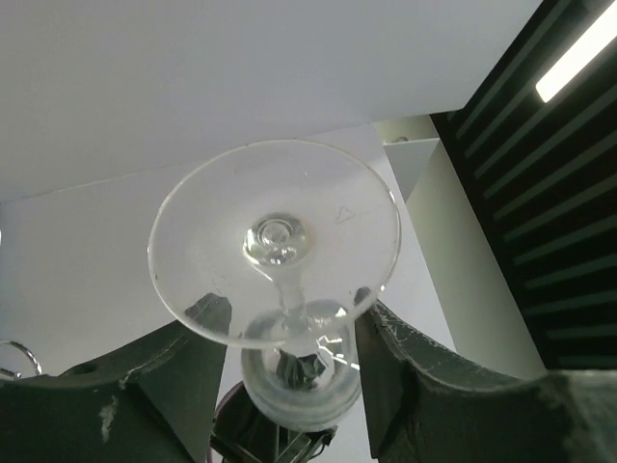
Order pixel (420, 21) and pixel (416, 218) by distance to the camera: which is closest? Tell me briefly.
Weighing pixel (420, 21) against pixel (416, 218) for camera distance, the nearer is pixel (420, 21).
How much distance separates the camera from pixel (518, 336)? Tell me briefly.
In camera coordinates, pixel (518, 336) has a depth of 7 ft.
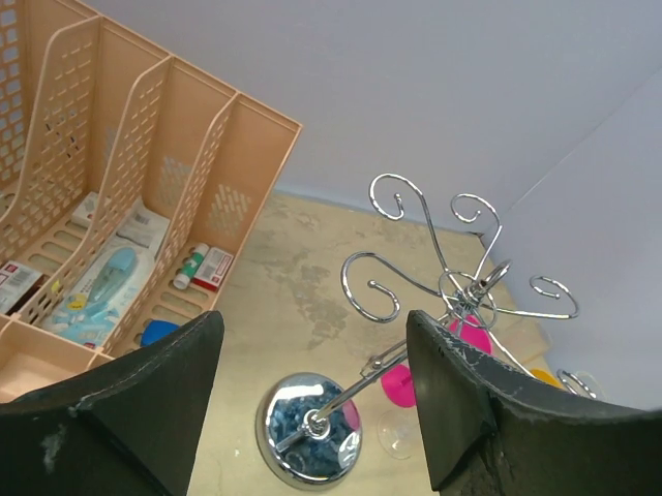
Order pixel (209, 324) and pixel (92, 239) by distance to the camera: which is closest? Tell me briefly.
Weighing pixel (209, 324) against pixel (92, 239) for camera distance, the nearer is pixel (209, 324).
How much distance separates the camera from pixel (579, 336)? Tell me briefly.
In camera coordinates, pixel (579, 336) has a depth of 3 ft.
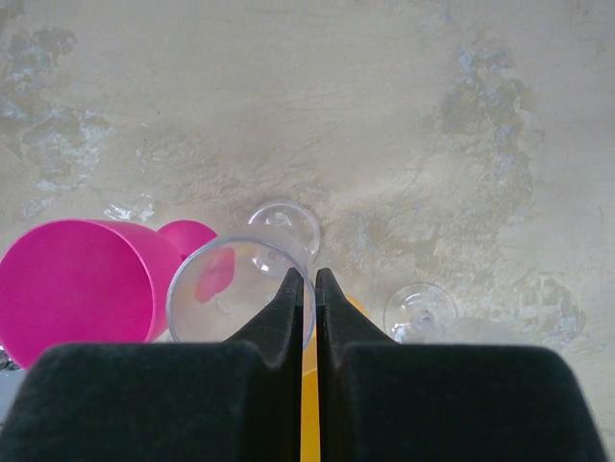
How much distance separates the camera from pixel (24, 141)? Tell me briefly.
In camera coordinates, pixel (24, 141) has a depth of 1 ft.
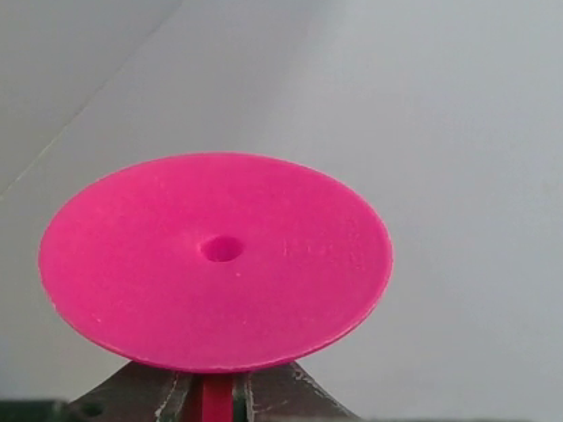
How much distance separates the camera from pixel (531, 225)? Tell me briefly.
In camera coordinates, pixel (531, 225) has a depth of 2 ft.
